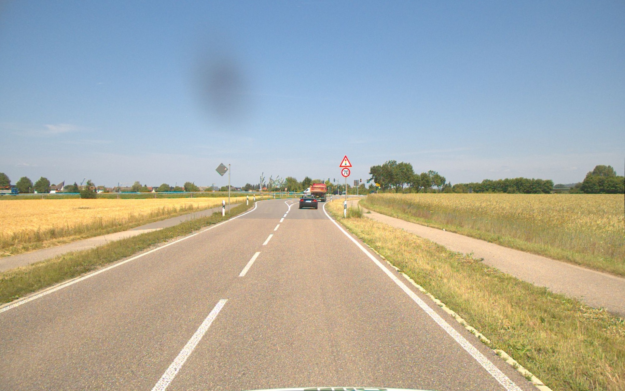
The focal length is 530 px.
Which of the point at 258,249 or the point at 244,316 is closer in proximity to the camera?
the point at 244,316

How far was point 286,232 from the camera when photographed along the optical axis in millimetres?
19908

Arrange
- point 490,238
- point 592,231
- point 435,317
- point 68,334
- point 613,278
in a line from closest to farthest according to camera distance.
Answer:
point 68,334, point 435,317, point 613,278, point 592,231, point 490,238

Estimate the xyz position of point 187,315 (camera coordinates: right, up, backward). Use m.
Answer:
(-1.63, -1.48, -6.60)

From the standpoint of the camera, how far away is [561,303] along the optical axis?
8.72 m

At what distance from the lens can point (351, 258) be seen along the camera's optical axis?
481 inches

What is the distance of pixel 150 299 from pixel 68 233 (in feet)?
65.8

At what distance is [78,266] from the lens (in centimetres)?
1099

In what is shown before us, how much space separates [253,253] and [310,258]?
5.56ft

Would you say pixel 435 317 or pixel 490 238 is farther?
pixel 490 238

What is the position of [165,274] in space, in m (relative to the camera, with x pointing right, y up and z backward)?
(-2.83, -1.46, -9.79)

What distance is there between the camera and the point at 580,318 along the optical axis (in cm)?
736

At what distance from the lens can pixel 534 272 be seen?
1271 cm

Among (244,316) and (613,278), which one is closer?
(244,316)

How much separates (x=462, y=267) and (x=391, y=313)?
5669 millimetres

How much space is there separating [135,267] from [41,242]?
11.6m

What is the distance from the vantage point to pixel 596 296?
974cm

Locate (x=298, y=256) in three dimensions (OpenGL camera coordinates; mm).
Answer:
(-454, -1444, -12382)

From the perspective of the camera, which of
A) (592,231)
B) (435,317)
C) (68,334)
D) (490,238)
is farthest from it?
(490,238)

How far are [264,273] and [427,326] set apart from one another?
439 cm

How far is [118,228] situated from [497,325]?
86.2 feet

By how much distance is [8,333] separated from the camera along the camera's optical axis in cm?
582

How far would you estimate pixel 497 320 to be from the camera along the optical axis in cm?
633
